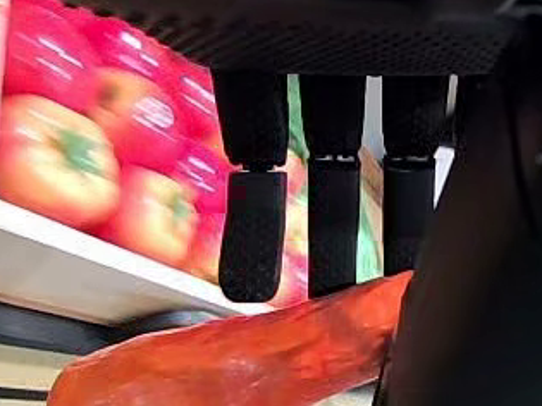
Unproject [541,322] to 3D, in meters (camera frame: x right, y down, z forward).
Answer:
(0.032, 0.015, 0.058)

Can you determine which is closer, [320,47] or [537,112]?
[537,112]

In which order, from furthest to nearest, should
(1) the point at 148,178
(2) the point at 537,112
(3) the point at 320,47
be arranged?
(1) the point at 148,178 → (3) the point at 320,47 → (2) the point at 537,112

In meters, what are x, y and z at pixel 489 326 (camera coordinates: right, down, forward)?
(0.028, 0.016, 0.063)

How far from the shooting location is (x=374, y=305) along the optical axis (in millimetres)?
128

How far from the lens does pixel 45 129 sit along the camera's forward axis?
31.6 centimetres

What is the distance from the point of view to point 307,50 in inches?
3.38

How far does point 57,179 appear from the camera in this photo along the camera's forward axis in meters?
0.30

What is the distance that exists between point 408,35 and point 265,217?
0.289 feet

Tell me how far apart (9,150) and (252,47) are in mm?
238

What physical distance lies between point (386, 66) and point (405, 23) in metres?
0.03

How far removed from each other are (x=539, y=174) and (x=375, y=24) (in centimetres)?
2.9

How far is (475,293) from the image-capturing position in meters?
0.06

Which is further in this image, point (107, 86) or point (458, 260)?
point (107, 86)

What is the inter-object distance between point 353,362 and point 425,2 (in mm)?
86

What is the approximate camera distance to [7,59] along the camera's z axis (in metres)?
0.33

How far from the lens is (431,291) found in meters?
0.07

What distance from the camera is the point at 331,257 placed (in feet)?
0.56

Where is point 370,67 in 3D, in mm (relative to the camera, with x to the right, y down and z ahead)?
(18, -24, 91)

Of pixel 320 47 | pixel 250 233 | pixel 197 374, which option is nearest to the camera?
pixel 320 47

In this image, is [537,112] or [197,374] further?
[197,374]

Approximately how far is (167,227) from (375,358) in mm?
265

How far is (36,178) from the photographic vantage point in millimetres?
296
